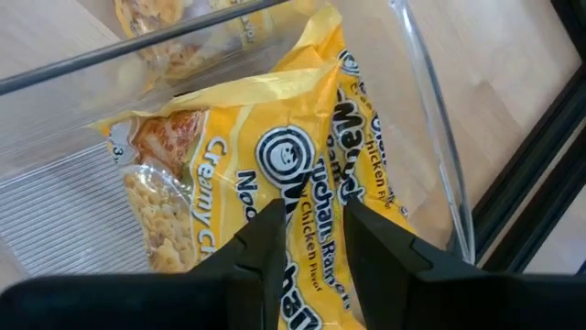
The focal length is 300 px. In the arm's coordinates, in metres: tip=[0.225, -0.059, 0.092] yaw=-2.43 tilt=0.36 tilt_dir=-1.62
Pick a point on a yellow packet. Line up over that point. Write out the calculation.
Yellow packet: pixel (274, 157)
Where the gripper would land: (309, 207)
Gap right in the picture ≈ -0.016 m
Gap up in the picture ≈ 0.022 m
Picture right, in the arm's axes = (cos(yaw), sin(yaw)) = (cos(-2.43), sin(-2.43)) = (-0.757, -0.653)
Picture up, in the arm's axes = (-sin(yaw), cos(yaw)) = (0.653, -0.757)
Move = gap right × picture right + gap up × picture up = -0.016 × (-0.757, -0.653) + 0.022 × (0.653, -0.757) = (0.026, -0.006) m
Goal = tip + move = (0.225, -0.059) + (0.026, -0.006) = (0.251, -0.065) m
Length of the move = √(0.026² + (-0.006)²) = 0.027 m
Lined up before the move (within 0.02 m)? 0.027 ≥ 0.02, so no
